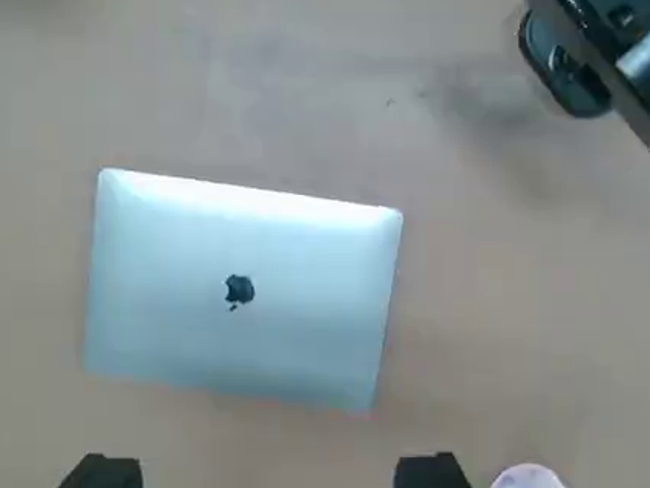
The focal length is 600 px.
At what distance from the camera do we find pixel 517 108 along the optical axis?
59.6cm

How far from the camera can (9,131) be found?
1.922ft

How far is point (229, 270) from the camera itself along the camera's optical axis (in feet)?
1.95

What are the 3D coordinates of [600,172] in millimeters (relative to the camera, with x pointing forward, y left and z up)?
(604, -276, 71)

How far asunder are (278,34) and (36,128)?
10.10 inches

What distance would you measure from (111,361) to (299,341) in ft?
0.65

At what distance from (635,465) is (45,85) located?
0.73 m

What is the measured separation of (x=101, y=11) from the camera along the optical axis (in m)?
0.58

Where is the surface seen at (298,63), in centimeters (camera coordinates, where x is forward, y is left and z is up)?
(58.7, 2.6, 17.4)

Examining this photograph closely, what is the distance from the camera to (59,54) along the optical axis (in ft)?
1.90

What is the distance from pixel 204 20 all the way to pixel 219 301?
0.27 meters

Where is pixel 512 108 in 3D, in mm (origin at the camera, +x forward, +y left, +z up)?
(596, -184, 133)

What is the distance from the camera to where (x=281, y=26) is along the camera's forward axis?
0.58 m

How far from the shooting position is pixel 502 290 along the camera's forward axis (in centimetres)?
61.5

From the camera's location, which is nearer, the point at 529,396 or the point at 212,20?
the point at 212,20

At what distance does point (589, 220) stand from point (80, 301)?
20.80 inches

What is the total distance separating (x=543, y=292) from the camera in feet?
2.02

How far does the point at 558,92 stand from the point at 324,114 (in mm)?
227

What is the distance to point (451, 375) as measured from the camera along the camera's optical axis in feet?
2.04
